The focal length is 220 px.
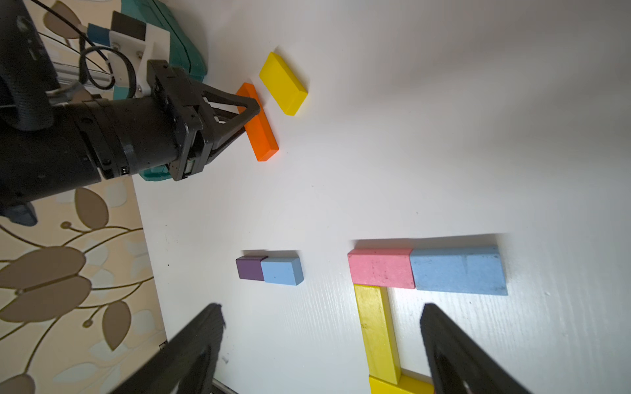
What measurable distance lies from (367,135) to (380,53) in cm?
6.4

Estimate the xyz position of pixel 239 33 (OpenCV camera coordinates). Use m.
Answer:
(-0.099, -0.192, 0.281)

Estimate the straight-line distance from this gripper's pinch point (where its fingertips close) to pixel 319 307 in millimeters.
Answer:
183

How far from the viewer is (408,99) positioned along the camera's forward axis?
182 millimetres

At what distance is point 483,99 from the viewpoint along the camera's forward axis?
0.155 m

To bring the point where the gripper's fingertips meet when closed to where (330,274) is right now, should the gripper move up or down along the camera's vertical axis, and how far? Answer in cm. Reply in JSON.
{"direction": "down", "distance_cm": 3.2}

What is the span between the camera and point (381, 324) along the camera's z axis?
20.8 centimetres

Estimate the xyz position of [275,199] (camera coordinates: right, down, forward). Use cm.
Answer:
(-5.2, 0.5, 28.1)

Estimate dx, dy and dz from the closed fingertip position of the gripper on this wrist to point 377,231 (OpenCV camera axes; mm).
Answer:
(57, -18, 115)

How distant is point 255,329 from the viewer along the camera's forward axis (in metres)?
0.341

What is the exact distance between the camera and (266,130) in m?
0.265

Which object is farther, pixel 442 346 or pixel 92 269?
pixel 92 269

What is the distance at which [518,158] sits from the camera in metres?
0.149

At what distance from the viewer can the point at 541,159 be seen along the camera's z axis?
0.143m

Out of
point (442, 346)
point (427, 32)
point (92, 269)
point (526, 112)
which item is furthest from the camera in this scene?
point (92, 269)

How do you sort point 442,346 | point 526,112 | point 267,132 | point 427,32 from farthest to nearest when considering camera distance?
1. point 267,132
2. point 427,32
3. point 526,112
4. point 442,346

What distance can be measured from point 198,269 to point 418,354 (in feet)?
1.272

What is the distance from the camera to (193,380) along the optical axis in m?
0.080

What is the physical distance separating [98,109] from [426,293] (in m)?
0.314

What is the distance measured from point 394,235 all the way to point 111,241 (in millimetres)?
726

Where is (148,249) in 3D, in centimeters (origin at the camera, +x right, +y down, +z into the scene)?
(-44.3, 13.4, 58.0)

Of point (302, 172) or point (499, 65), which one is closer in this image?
point (499, 65)

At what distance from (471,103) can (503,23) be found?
0.047m

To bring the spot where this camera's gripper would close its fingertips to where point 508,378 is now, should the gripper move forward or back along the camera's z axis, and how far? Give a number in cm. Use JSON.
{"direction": "back", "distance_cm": 3.5}

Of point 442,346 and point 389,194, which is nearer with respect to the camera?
point 442,346

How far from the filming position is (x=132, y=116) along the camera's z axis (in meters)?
0.194

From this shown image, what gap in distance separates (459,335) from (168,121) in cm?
25.6
